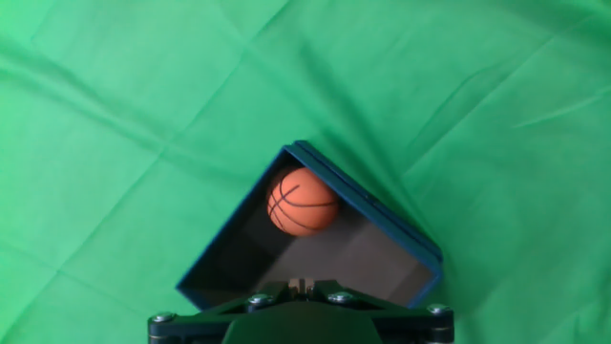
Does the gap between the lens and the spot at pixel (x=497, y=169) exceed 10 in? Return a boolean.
True
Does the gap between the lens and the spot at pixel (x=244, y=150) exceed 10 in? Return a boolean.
True
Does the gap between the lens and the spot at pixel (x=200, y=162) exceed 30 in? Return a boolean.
False
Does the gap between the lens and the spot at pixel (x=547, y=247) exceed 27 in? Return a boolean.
False
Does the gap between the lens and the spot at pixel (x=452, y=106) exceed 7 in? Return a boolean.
True
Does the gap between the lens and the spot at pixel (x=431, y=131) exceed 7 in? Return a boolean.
True
